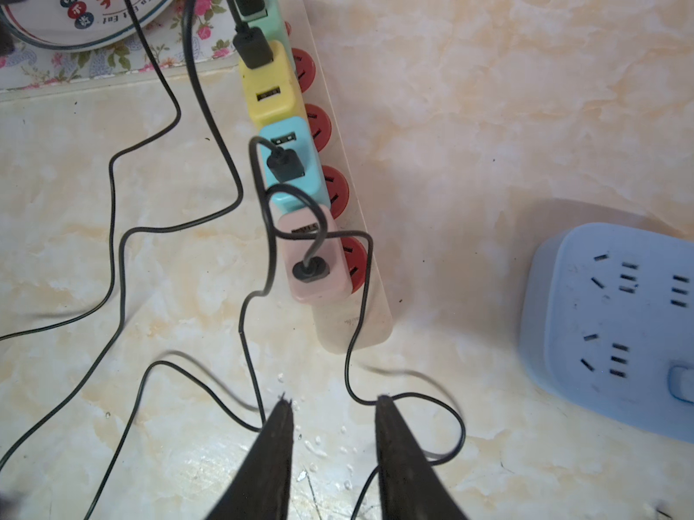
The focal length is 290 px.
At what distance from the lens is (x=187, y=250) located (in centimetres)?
21.9

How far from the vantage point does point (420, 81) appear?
23.2 cm

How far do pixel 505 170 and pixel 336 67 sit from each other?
6.05 inches

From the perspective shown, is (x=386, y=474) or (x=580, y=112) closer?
(x=386, y=474)

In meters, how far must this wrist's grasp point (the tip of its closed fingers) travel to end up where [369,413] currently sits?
0.109

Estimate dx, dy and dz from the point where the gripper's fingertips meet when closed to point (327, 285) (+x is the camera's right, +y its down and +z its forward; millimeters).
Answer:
(-5, -37, 31)

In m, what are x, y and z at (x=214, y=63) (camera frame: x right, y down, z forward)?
(-0.114, -0.156, 0.239)

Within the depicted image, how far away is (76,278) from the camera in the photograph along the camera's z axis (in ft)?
0.725

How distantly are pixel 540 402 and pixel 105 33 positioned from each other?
432 millimetres

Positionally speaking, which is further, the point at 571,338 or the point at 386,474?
the point at 571,338

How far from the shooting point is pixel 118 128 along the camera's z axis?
0.241 meters

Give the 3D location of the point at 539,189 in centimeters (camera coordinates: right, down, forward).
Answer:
(13.6, -4.7, 21.3)

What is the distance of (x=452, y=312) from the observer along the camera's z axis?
0.662ft

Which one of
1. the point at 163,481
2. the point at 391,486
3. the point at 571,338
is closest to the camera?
the point at 391,486

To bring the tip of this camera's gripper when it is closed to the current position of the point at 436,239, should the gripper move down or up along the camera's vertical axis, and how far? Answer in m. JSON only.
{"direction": "up", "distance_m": 0.061}

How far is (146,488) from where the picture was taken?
0.637 ft

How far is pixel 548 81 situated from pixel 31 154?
435 millimetres

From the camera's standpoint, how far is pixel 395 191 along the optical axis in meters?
0.218

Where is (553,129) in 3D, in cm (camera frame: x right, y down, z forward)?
(15.1, -9.0, 21.9)

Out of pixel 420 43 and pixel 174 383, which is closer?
pixel 174 383

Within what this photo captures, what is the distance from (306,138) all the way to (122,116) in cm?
21.4

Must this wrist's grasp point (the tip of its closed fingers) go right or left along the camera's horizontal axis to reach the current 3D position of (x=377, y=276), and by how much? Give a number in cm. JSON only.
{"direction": "right", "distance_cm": 2.2}

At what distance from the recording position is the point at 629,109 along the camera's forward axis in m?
0.219

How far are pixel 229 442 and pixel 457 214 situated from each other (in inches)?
8.45

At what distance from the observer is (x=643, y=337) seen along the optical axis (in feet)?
0.543

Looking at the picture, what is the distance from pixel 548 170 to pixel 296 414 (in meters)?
0.237

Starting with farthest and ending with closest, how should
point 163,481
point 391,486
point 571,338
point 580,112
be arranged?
point 580,112 → point 163,481 → point 571,338 → point 391,486
